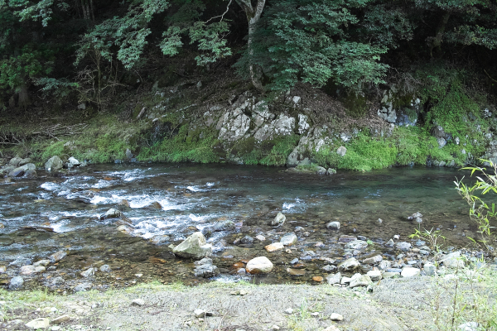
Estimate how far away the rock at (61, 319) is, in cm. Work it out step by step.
Edge pixels: (51, 323), (69, 316)
Actual span ≈ 17.4 cm
Span in pixels = √((69 − 51)² + (323 − 316)²) = 19 px
Focal length ≈ 360 px
Distance from the camera = focal length × actual span / span in pixels = 360 × 17.4 / 19 = 329.7 cm
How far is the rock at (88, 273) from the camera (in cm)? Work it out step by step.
Edge pixels: (80, 275), (94, 270)
Actual span ≈ 20.7 cm
Span in pixels = √((94 − 80)² + (275 − 270)²) = 15 px
Distance from the camera = focal length × actual span / span in pixels = 360 × 20.7 / 15 = 496.8 cm
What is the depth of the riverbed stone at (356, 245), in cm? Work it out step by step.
Edge pixels: (346, 243), (367, 245)
Actual span ≈ 35.8 cm
Span in pixels = √((367 − 346)² + (245 − 243)²) = 21 px
Distance from the camera = focal length × actual span / span in pixels = 360 × 35.8 / 21 = 613.7 cm
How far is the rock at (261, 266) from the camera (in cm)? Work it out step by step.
Edge pixels: (245, 265), (273, 265)
Actual span ≈ 39.0 cm
Span in pixels = 273 − 245 = 28 px
Distance from the camera = focal length × actual span / span in pixels = 360 × 39.0 / 28 = 501.4 cm
